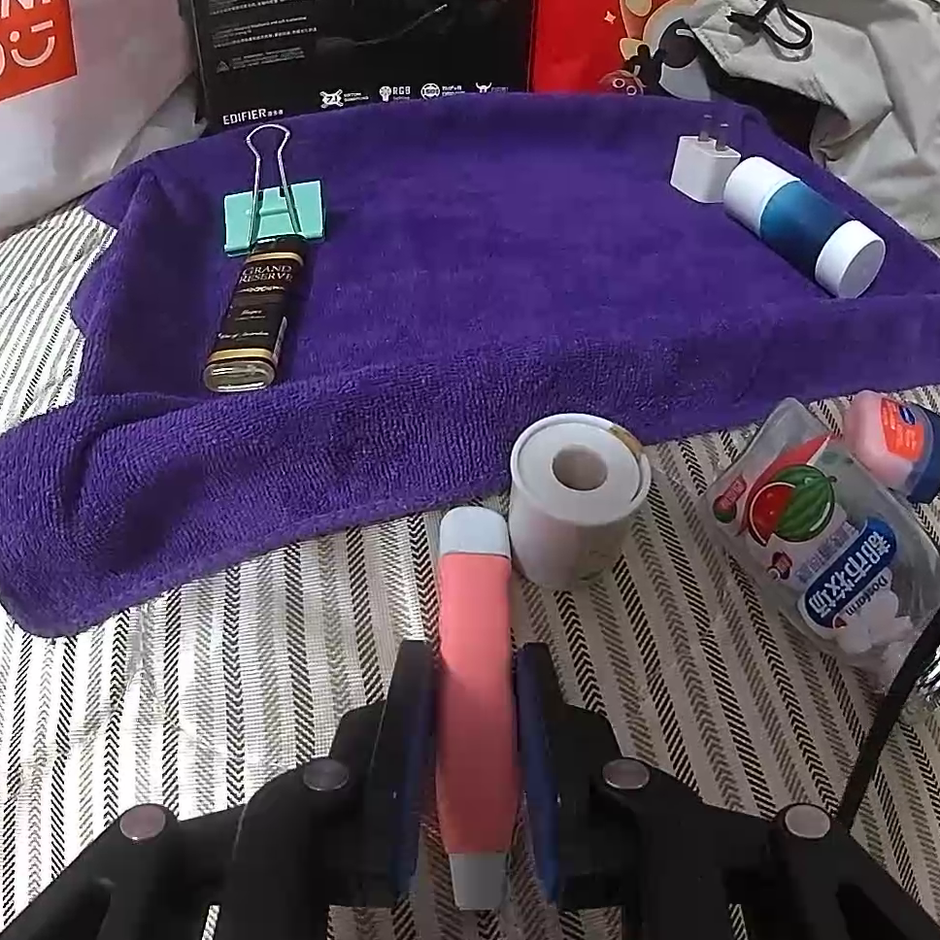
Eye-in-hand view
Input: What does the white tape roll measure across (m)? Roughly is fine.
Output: 0.03 m
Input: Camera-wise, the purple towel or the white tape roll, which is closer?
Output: the white tape roll
